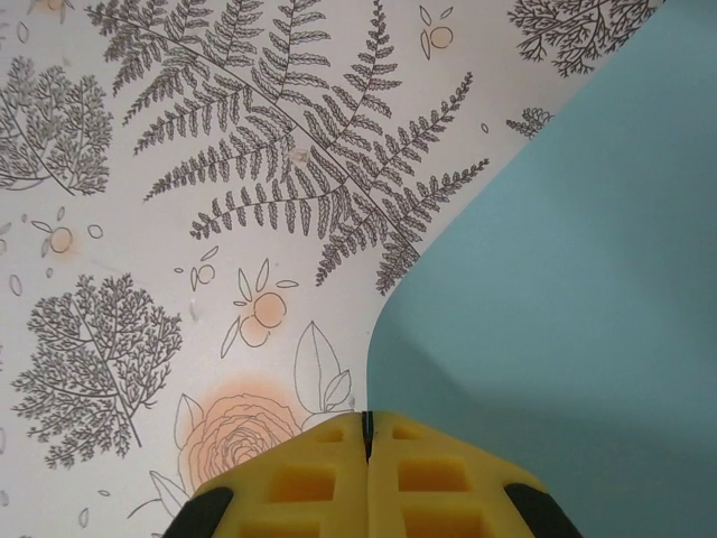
Q1. 18 cm: is the paper at (560, 280) farther than that from the camera? Answer yes or no.
A1. No.

Q2. What's the length of the vector from the paper at (560, 280) to the surface at (603, 214)?
A2. ~2.1 cm.

Q3. Tell me how far into the scene the surface at (173, 184) sits, measured from the camera.
A3. ~14.6 cm.

Q4. how far between the surface at (196, 237) and the surface at (173, 184)
A4. ~2.1 cm.

Q5. What depth would a depth sensor at the camera report for the surface at (603, 214)?
A5. ~11.5 cm.

